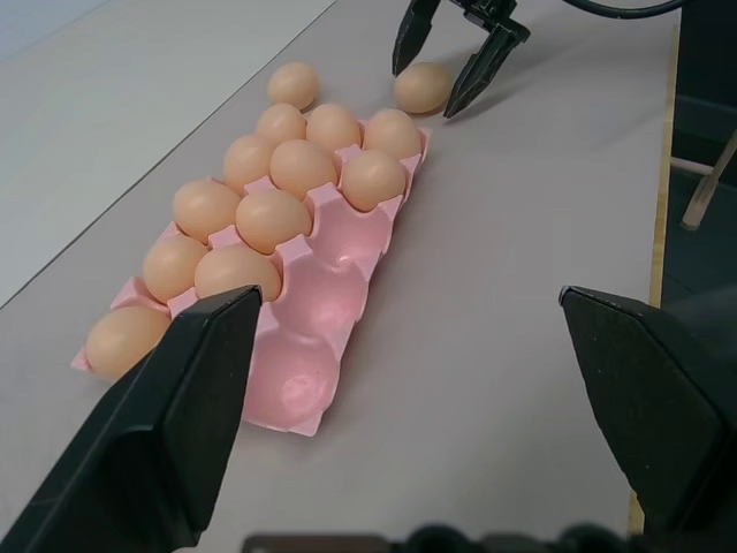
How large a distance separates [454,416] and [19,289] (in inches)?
11.63

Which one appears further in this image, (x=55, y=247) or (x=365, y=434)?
(x=55, y=247)

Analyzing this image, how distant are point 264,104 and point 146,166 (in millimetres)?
118

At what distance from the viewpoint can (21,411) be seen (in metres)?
0.242

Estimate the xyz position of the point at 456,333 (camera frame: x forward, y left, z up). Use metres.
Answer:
(0.238, -0.046, -0.029)

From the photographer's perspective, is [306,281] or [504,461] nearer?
[504,461]

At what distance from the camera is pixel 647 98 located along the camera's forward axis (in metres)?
0.346

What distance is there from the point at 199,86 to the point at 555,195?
358 millimetres

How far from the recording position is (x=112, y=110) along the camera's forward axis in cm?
44.7

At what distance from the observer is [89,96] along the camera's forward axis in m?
0.473

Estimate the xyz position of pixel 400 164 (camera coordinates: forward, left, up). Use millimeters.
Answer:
(271, -19, 68)

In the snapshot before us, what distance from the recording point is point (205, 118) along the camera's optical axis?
413 mm

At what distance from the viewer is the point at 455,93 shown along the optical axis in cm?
34.1

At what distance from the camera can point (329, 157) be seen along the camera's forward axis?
0.291 meters

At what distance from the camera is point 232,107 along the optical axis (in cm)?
41.9

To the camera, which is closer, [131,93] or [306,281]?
[306,281]

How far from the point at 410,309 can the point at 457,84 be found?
0.618 ft

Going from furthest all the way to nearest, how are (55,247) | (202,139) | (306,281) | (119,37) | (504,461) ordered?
(119,37)
(202,139)
(55,247)
(306,281)
(504,461)

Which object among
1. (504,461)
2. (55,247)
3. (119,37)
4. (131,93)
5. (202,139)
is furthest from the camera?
(119,37)

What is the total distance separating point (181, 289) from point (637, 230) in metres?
0.261

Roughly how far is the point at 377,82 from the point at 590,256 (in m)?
0.253

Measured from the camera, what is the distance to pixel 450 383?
0.221m

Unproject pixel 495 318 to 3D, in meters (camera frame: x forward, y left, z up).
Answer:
(0.240, -0.067, -0.021)
